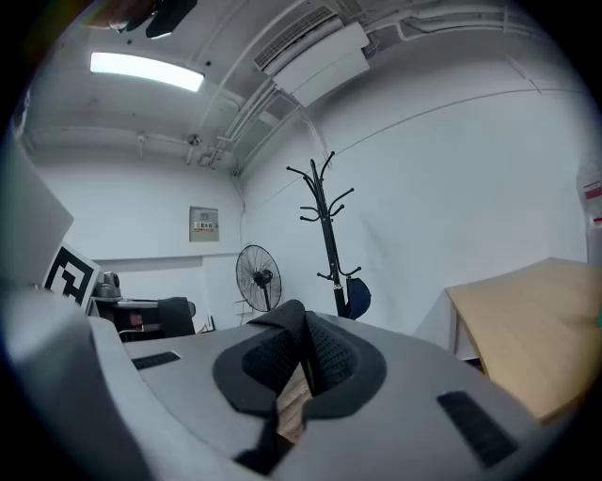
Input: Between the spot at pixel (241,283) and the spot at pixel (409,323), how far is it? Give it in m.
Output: around 1.75 m
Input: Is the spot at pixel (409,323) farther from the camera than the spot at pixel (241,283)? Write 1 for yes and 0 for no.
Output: 0
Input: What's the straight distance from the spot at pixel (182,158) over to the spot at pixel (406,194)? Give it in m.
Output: around 3.50 m
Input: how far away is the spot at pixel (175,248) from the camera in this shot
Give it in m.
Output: around 1.75 m
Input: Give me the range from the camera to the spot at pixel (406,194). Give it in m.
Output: around 0.97 m
